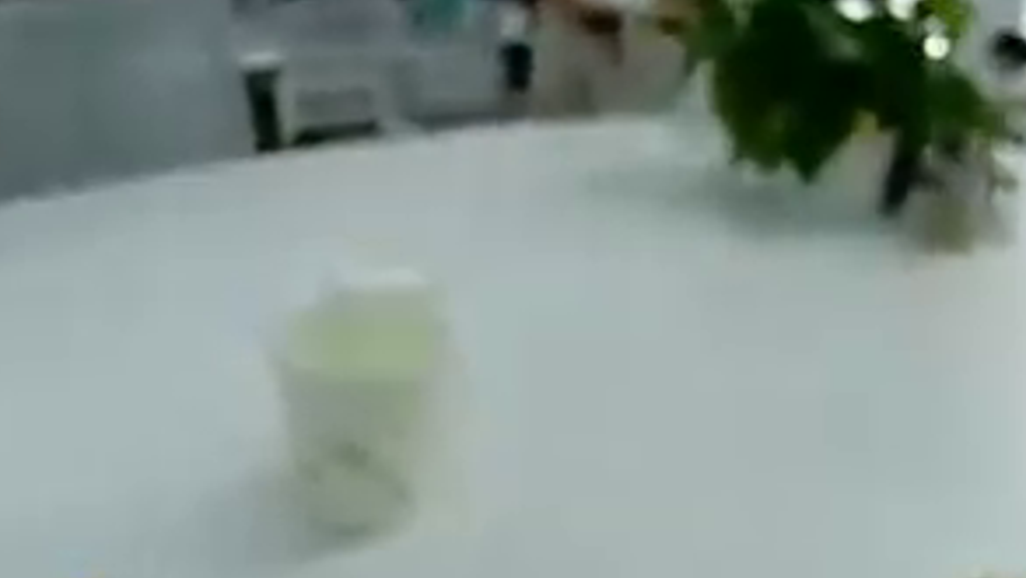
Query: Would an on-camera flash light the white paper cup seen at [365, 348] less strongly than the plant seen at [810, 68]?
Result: No.
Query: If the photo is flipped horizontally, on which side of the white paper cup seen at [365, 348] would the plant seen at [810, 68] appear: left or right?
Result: Left.
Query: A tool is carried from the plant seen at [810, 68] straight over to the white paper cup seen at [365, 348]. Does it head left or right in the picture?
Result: Left.
